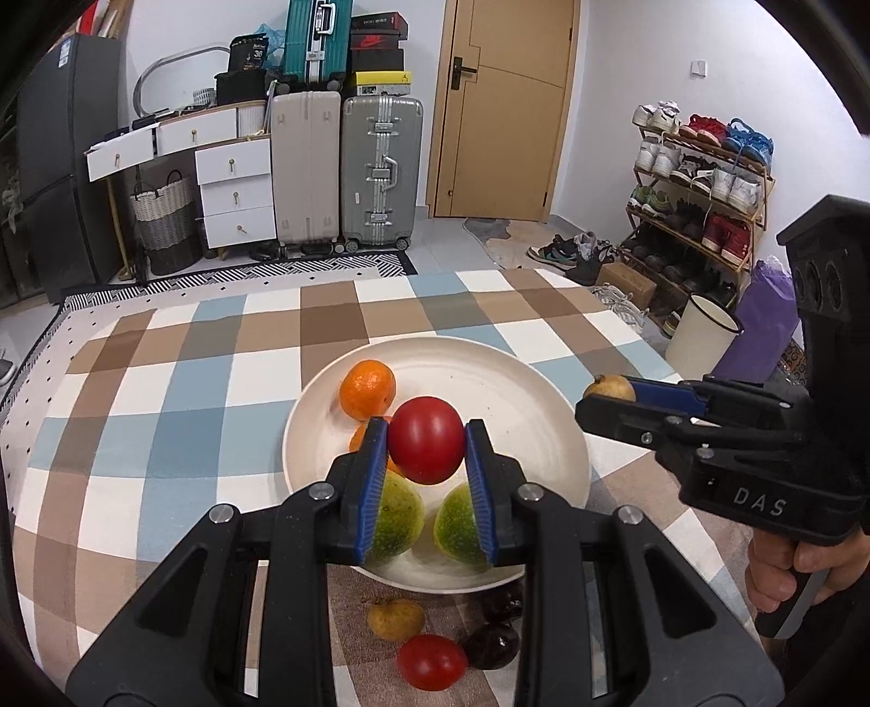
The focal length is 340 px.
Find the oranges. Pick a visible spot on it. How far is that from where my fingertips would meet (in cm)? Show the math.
Where the fingertips would meet: pixel (425, 428), depth ≈ 13.1 cm
Oranges: pixel (367, 388), depth ≈ 20.9 cm
Ahead = object depth − fingertip depth = 20.9 − 13.1 = 7.8 cm
Right of the fingertips ≈ -3.6 cm
Down from the fingertips ≈ -0.5 cm
Distance = √(ahead² + right² + down²) = √(7.8² + (-3.6)² + (-0.5)²) = 8.6 cm
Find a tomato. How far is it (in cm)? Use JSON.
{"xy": [426, 446], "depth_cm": 10.7}
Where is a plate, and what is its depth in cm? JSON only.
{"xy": [522, 392], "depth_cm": 25.3}
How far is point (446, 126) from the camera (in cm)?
167.6
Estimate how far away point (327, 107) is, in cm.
107.1
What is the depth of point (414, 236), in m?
1.75
